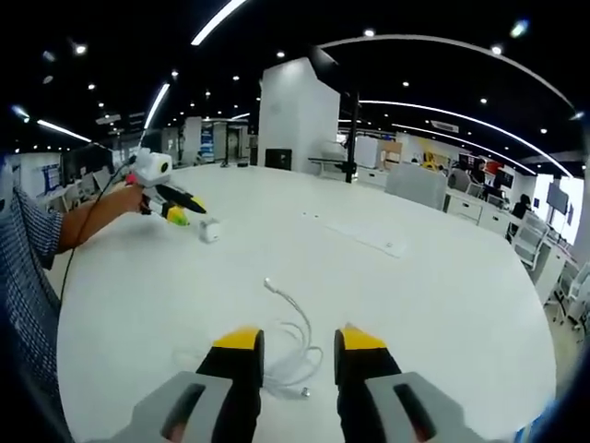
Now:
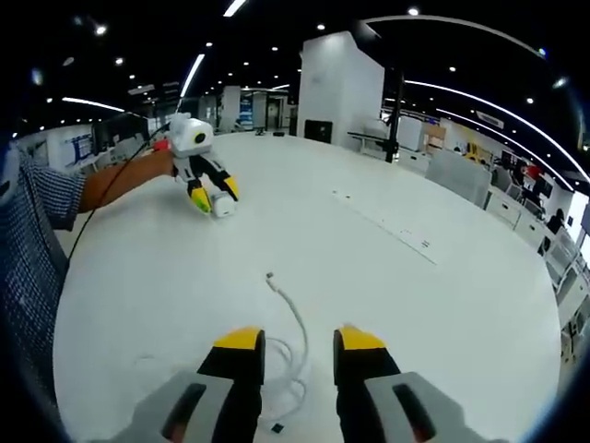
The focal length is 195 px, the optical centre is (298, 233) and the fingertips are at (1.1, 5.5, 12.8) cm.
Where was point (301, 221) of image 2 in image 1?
[277, 239]
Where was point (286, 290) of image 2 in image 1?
[284, 290]
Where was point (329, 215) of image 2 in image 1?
[301, 232]
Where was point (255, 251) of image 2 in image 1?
[242, 266]
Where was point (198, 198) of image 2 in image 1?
[174, 215]
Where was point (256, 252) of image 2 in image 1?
[243, 267]
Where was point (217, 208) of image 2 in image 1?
[207, 233]
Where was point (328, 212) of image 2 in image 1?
[300, 230]
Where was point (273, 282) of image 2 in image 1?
[271, 285]
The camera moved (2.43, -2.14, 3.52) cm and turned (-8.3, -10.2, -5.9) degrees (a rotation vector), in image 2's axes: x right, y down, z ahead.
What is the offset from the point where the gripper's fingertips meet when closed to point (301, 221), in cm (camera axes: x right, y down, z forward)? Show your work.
Match in image 1: (277, 239)
Lens distortion: too large to triangulate
Estimated depth ≈ 32.9 cm
Right of the camera ≈ 0.5 cm
Down from the camera ≈ -2.2 cm
Offset = (right, down, depth) − fingertips = (0.5, -2.2, 32.9) − (1.1, 5.5, 12.8) = (-0.6, -7.7, 20.1) cm
Between the fingers? no
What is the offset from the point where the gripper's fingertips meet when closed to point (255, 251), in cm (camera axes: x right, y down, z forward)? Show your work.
Match in image 1: (242, 266)
Lens distortion: small
Without the rotation = (242, 266) rotated by (8.3, 10.2, 5.9) degrees = (277, 233)
Parallax in x = 277 − 255 = 22 px
Pixels from centre = 277 − 298 = -21 px
Depth = (focal length × move right − pixels from centre × move ahead) / parallax = (195 × 2.43 − (-21) × 3.52) / 22 = (473.85 − (-73.92)) / 22 = 547.77 / 22 = 24.9 cm
Right of the camera = (x − centre x) × depth / focal length = (255 − 298) × 24.9 / 195 = -5.5 cm
Down from the camera = (y − centre y) × depth / focal length = (251 − 233) × 24.9 / 195 = 2.3 cm
Offset = (right, down, depth) − fingertips = (-5.5, 2.3, 24.9) − (1.1, 5.5, 12.8) = (-6.6, -3.2, 12.1) cm
Between the fingers? no
